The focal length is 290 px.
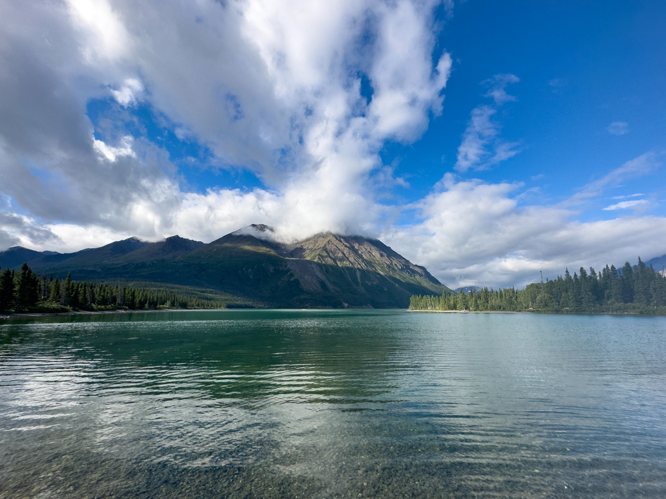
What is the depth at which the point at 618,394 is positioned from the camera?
2867 cm

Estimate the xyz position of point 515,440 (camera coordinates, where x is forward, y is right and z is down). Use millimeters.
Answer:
(18062, 11220, 11780)

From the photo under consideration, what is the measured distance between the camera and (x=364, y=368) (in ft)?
131

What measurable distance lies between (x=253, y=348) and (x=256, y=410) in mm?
37380

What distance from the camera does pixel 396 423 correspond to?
813 inches

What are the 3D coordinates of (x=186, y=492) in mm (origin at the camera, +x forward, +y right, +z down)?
(12531, -6258, 10365)

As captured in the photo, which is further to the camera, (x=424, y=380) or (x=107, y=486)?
(x=424, y=380)

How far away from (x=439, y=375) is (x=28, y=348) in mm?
67631

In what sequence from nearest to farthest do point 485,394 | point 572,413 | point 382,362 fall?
point 572,413 < point 485,394 < point 382,362

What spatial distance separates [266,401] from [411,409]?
12093mm

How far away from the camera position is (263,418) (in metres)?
21.2

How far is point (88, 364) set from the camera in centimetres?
4025

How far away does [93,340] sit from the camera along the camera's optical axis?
208ft

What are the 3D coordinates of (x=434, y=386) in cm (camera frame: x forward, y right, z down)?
(3080, 1060, 1442)

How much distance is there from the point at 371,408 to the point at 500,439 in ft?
30.6

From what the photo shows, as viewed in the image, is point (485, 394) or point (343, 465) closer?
point (343, 465)

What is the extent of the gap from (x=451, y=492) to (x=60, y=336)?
89834mm

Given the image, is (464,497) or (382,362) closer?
(464,497)

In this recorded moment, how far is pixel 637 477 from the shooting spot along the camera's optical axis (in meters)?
14.2

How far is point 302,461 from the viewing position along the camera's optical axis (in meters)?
15.3

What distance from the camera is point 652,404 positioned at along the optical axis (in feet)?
84.2

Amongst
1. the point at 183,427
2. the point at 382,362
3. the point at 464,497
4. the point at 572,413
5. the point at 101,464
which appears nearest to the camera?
the point at 464,497

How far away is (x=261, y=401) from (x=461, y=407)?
1682 centimetres
